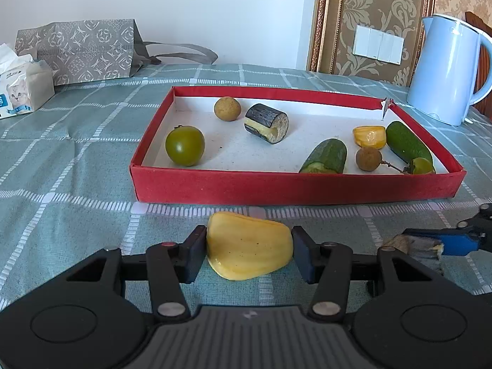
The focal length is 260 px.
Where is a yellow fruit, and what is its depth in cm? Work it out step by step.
Location: (245, 248)
Edge pixels: (249, 216), (249, 278)
Span in pixels = 278 - 216 = 62 px
Real span ≈ 3.4 cm
Depth = focal length · real span / span in pixels = 260 · 3.4 / 62 = 14.3 cm
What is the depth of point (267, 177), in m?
0.180
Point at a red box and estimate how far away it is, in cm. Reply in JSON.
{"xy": [186, 185], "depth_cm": 18.1}
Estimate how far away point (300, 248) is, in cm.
11.7
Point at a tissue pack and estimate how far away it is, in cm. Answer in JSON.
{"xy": [31, 77], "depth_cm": 30.2}
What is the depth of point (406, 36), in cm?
63.9
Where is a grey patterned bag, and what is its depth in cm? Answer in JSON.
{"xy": [90, 50], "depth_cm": 40.7}
